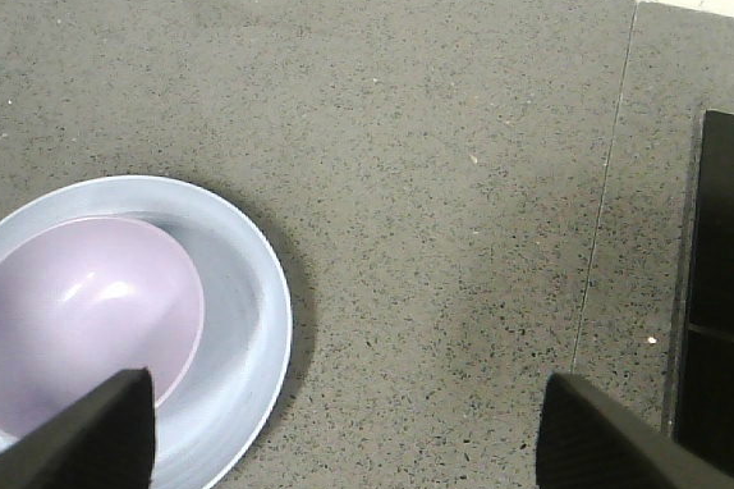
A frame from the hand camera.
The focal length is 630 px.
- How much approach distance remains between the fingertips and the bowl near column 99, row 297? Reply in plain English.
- Ignoring sideways offset, the bowl near column 99, row 297 is ahead of the fingertips along the gripper's pointing direction by 27.4 cm.
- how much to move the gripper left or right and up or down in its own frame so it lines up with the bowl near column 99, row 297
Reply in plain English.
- Aligning the claw with the bowl near column 99, row 297 in the gripper's own frame takes 16.3 cm to the left and 9.9 cm down.
